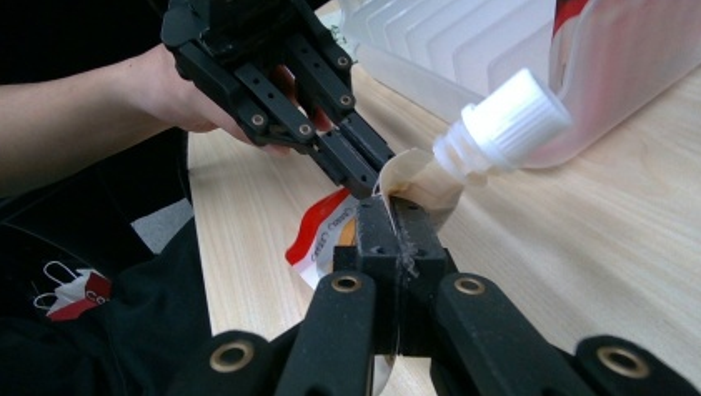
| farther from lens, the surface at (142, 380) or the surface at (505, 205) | the surface at (142, 380) |
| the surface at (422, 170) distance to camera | 10.5 cm |
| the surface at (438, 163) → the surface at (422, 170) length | 0.7 cm |
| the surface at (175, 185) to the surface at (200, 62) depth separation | 113.1 cm |
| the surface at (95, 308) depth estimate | 35.7 cm |
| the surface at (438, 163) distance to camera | 9.8 cm |
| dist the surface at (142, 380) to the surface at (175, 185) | 116.2 cm |
